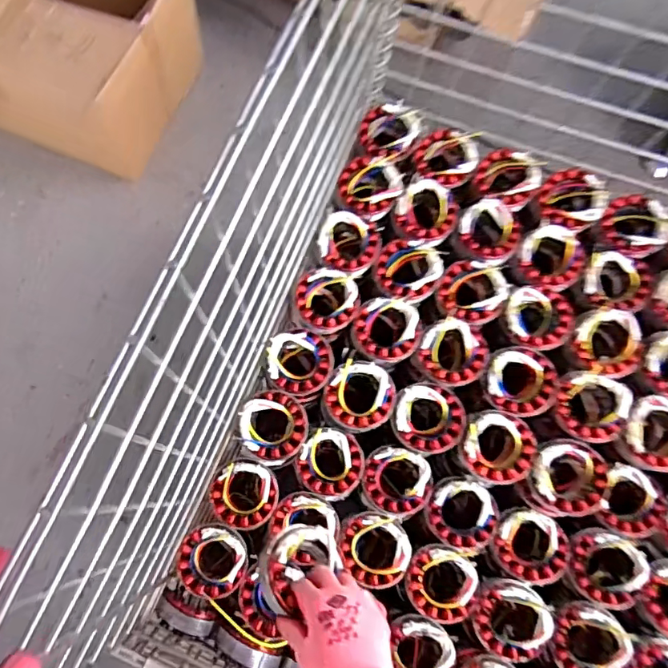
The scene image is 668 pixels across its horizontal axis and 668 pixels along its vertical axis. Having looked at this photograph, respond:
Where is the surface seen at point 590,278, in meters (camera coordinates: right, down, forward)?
(0.335, -0.074, 0.736)

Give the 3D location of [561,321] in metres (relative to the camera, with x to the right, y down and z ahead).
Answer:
(0.292, -0.016, 0.719)

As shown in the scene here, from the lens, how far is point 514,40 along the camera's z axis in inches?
23.98

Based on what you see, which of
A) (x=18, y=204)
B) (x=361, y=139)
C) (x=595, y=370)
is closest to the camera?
(x=595, y=370)

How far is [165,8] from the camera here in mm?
994

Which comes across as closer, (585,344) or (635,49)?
(635,49)

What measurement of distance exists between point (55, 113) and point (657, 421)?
1218mm

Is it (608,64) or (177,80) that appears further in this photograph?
(177,80)

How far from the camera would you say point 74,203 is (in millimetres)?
1147

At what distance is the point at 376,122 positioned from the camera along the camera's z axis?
753 millimetres

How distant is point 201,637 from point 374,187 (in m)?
0.657

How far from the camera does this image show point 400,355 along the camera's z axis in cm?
67.7

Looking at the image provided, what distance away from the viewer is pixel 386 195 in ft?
2.353

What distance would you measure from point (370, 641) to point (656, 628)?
44.1cm

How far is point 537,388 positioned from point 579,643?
329 mm

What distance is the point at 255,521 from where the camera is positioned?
0.632m

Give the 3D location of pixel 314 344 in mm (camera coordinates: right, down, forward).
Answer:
(-30, 13, 655)

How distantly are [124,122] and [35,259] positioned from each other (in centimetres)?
39.4

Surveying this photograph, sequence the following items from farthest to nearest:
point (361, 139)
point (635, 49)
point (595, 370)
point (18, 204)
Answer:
point (18, 204)
point (361, 139)
point (595, 370)
point (635, 49)

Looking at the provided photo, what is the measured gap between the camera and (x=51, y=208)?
1159 mm

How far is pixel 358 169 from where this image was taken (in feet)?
2.400

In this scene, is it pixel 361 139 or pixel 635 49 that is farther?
pixel 361 139

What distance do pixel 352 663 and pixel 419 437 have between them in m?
0.300
